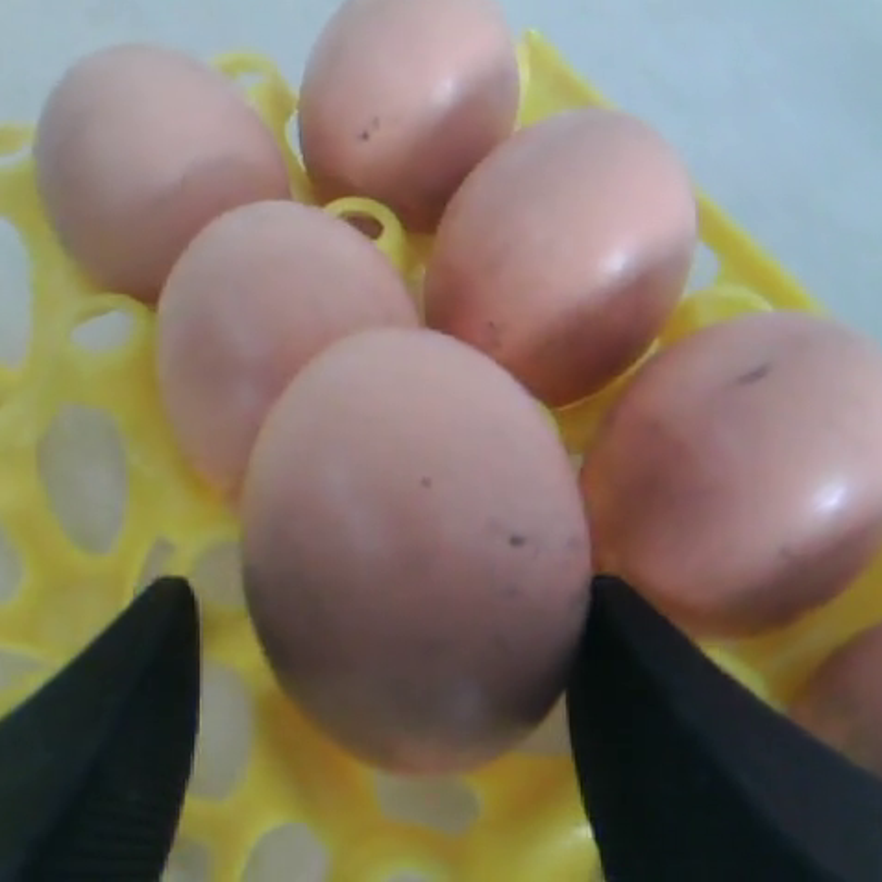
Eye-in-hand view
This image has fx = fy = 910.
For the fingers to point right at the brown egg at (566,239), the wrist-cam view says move up.
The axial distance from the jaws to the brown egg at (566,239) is 33 mm.
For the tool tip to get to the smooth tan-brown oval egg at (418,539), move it 3 mm to the right, 26 mm up and 20 mm back.
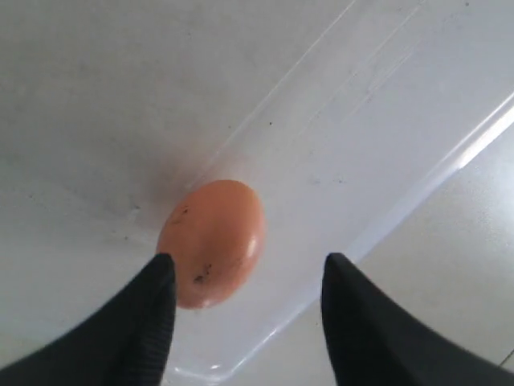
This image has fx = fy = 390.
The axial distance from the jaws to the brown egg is 36 mm.
